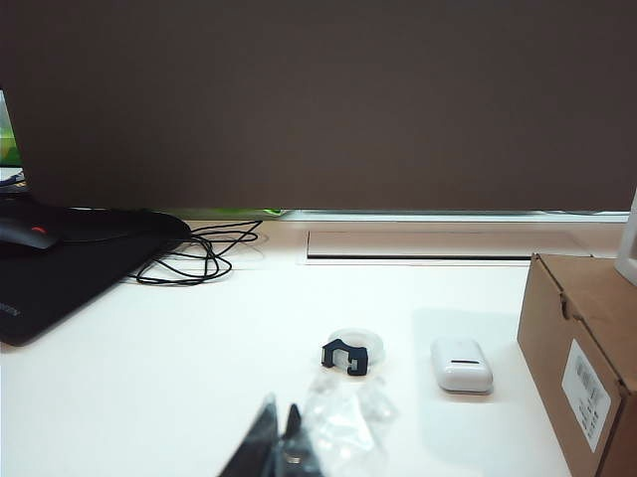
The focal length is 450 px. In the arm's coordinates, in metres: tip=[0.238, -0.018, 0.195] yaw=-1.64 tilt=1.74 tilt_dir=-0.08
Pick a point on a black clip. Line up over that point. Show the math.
Black clip: at (346, 355)
Going straight down, the gripper lands: below the image
Gap right in the image ≈ 0.025 m
Gap up in the image ≈ 0.250 m
Image right, in the arm's axes = (cos(yaw), sin(yaw)) = (cos(-1.64), sin(-1.64)) = (-0.069, -0.998)
Image up, in the arm's axes = (-sin(yaw), cos(yaw)) = (0.998, -0.069)
Move = gap right · image right + gap up · image up = 0.025 · (-0.069, -0.998) + 0.250 · (0.998, -0.069) = (0.248, -0.042) m
New position = tip + move = (0.238, -0.018) + (0.248, -0.042) = (0.486, -0.060) m
Distance to move = √(0.248² + (-0.042)²) = 0.252 m
Lined up before moving (within 0.02 m)? 0.252 ≥ 0.02, so no
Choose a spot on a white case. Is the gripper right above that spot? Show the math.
White case: at (461, 363)
Going straight down, the gripper lands: below the image
Gap right in the image ≈ 0.113 m
Gap up in the image ≈ 0.228 m
Image right, in the arm's axes = (cos(yaw), sin(yaw)) = (cos(-1.64), sin(-1.64)) = (-0.069, -0.998)
Image up, in the arm's axes = (-sin(yaw), cos(yaw)) = (0.998, -0.069)
Move = gap right · image right + gap up · image up = 0.113 · (-0.069, -0.998) + 0.228 · (0.998, -0.069) = (0.220, -0.129) m
New position = tip + move = (0.238, -0.018) + (0.220, -0.129) = (0.458, -0.147) m
Distance to move = √(0.220² + (-0.129)²) = 0.255 m
Lined up (within 0.02 m)? 0.255 ≥ 0.02, so no
